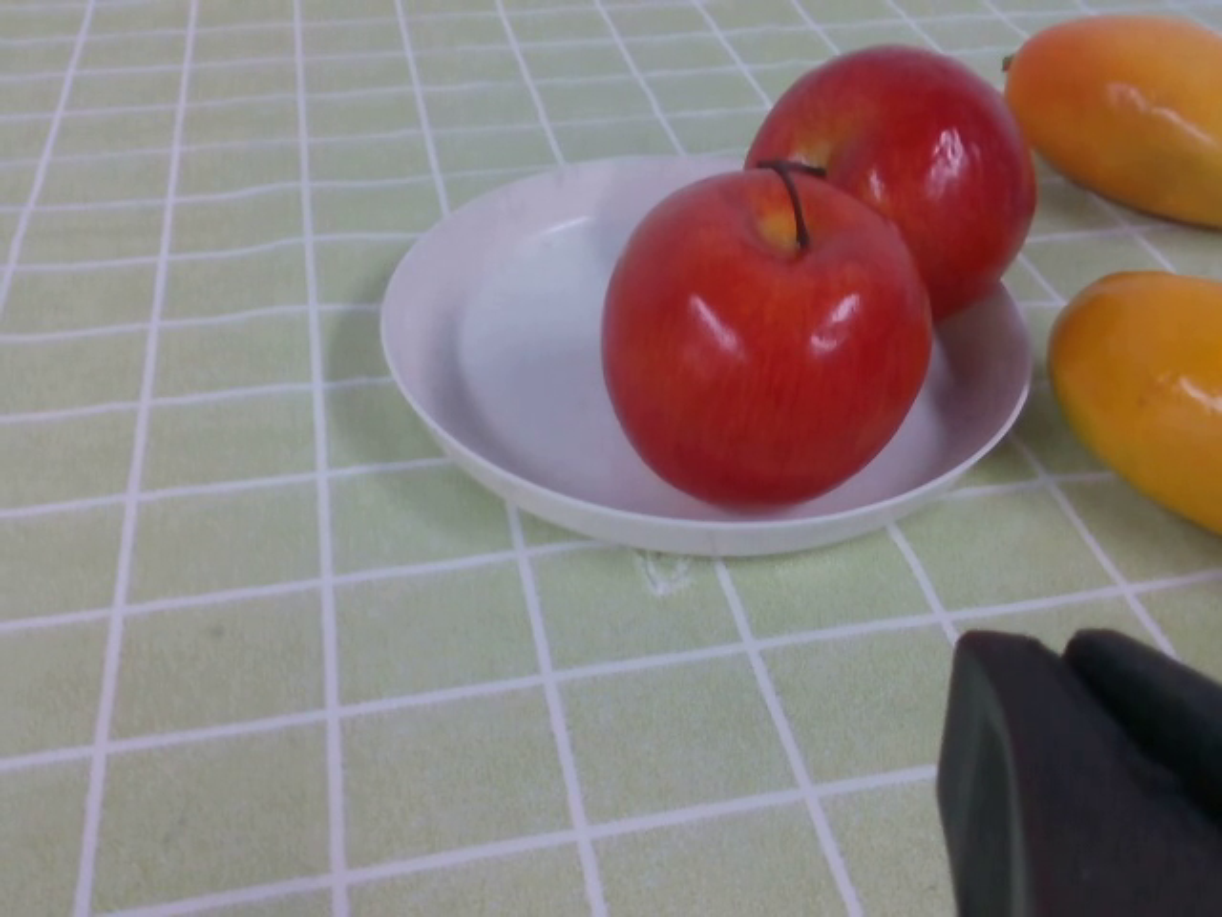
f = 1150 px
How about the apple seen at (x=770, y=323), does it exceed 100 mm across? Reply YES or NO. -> NO
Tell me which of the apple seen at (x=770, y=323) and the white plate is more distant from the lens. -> the white plate
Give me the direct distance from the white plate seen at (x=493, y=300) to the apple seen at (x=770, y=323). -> 138 mm
